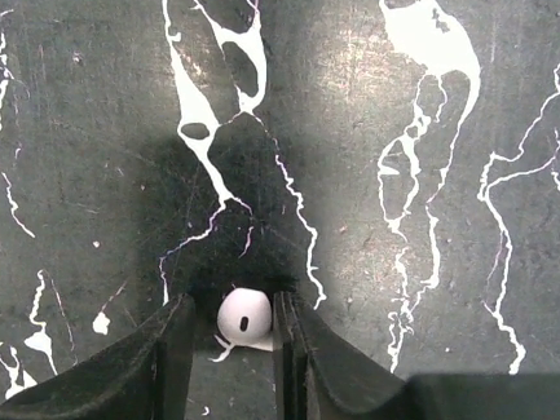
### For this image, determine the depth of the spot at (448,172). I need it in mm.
142

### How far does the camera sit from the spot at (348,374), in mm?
82

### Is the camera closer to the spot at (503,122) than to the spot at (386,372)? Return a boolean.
False

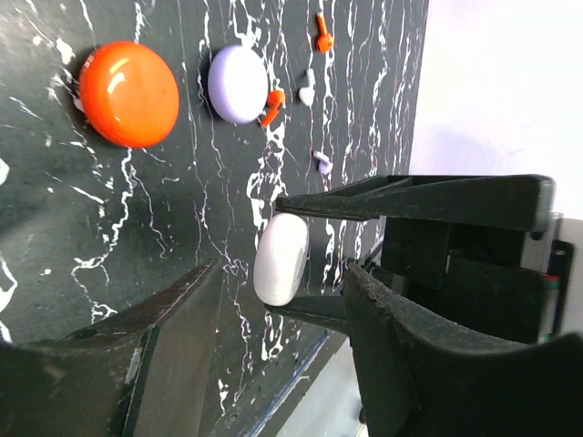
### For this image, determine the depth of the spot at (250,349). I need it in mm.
348

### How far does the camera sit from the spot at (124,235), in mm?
202

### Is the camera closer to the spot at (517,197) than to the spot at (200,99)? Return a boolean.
True

